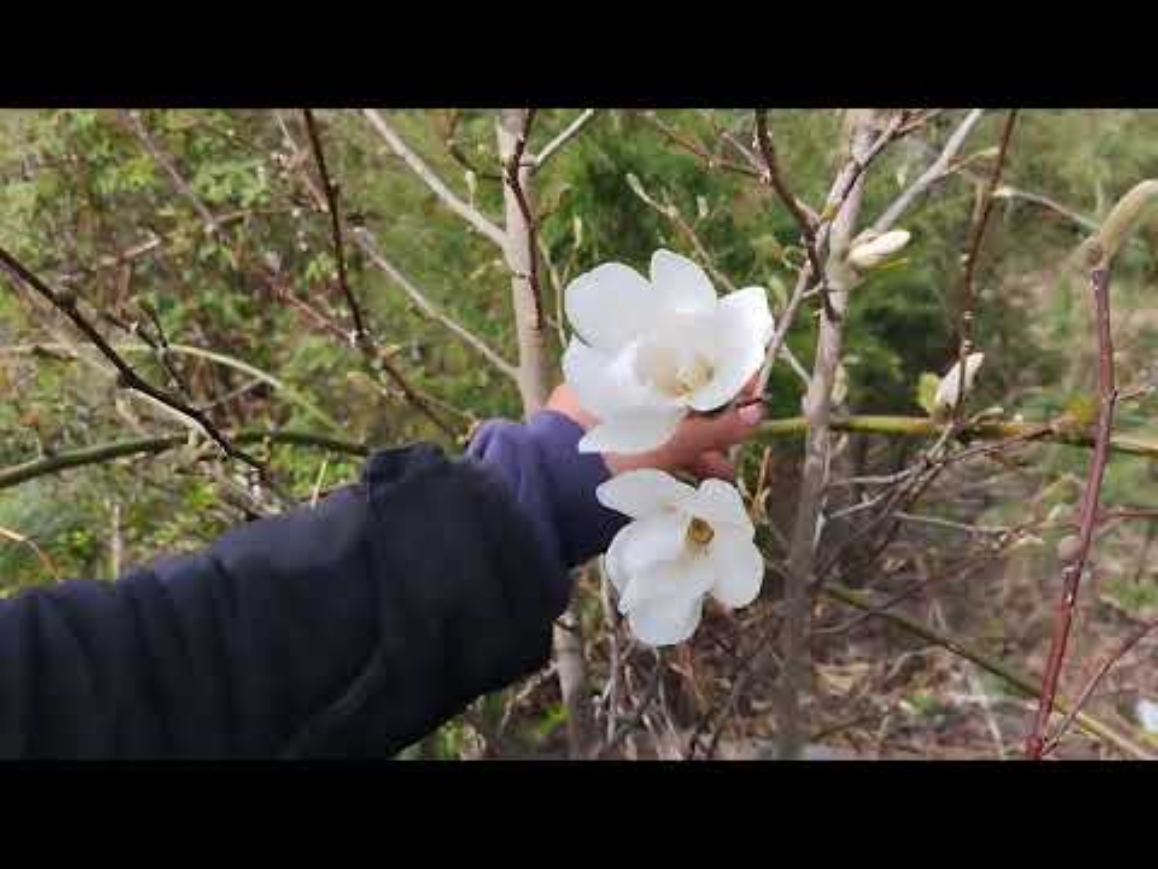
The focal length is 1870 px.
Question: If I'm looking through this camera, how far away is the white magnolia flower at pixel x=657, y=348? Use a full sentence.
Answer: From the look of it, the white magnolia flower at pixel x=657, y=348 is 1058 mm from the camera.

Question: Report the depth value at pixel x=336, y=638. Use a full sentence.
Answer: Measured from the camera, pixel x=336, y=638 is 1101 mm away.

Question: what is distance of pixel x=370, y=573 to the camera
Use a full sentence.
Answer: Measured from the camera, pixel x=370, y=573 is 1111 mm away.

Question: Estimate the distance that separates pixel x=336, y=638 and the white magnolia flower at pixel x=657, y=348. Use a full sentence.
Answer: The estimated distance from the white magnolia flower at pixel x=657, y=348 to pixel x=336, y=638 is 256 mm.

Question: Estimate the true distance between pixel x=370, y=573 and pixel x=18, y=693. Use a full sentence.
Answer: The real-world distance between pixel x=370, y=573 and pixel x=18, y=693 is approximately 211 mm.

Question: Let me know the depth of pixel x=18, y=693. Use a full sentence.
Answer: Seen from the camera, pixel x=18, y=693 lies at a depth of 1045 mm.

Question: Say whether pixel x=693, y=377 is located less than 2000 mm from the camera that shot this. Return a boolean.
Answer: true

